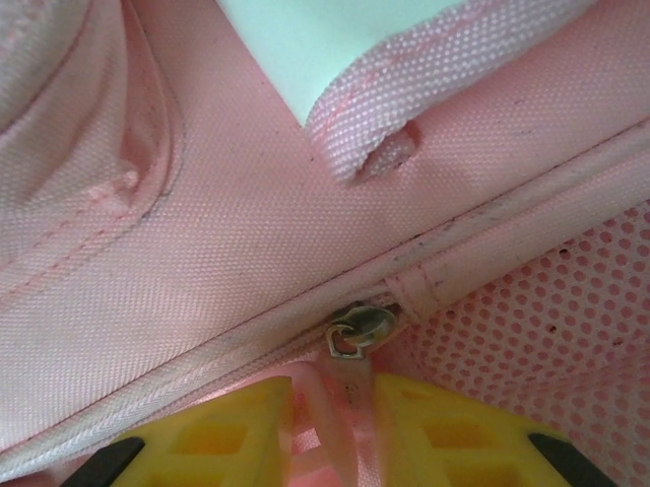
**Let me know the depth of the metal zip slider seen at (358,330). A rough figure will do.**
Approx. 9 cm.

**Is point (84,458) less than 22 cm away from where the picture was taken?**
Yes.

**So how far is the metal zip slider seen at (358,330) from point (378,425)? A rough figure will do.**
Approx. 2 cm.

**how far away is point (471,323) from the camera in this shot
A rough figure will do.**
Approx. 10 cm.

**How far into the scene is point (252,334), counting from the camera? A rough figure will do.**
Approx. 9 cm.

**Under 20 cm from the camera, point (183,361)?**
Yes.

**What depth would a depth sensor at the camera report for point (401,282)? A rough figure will do.**
Approx. 9 cm.

**Along the viewing direction, how far away is point (378,425)? A rough figure will do.**
Approx. 8 cm.

